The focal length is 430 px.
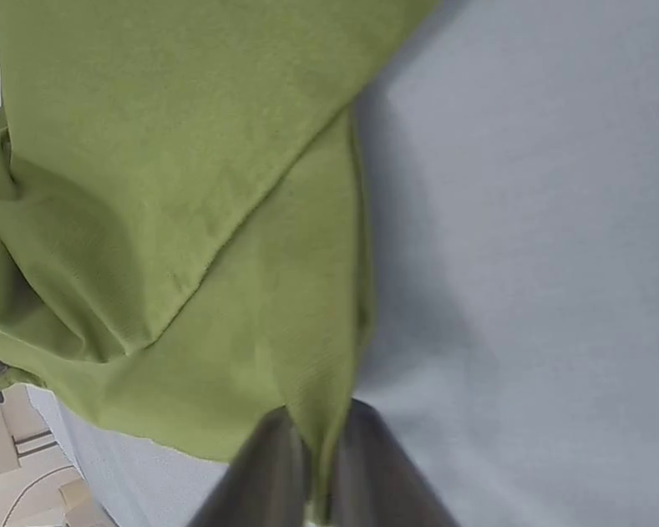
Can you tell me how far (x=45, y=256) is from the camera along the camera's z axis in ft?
0.531

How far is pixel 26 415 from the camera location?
9.369 feet

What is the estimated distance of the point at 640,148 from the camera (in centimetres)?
5.1

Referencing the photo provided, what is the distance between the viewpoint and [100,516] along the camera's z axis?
18.33 inches

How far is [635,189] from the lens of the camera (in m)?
0.053

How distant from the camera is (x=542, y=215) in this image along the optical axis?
0.214 feet

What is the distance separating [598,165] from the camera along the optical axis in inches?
2.22

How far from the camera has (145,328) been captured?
6.54 inches

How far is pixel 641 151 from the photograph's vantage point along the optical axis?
0.169ft
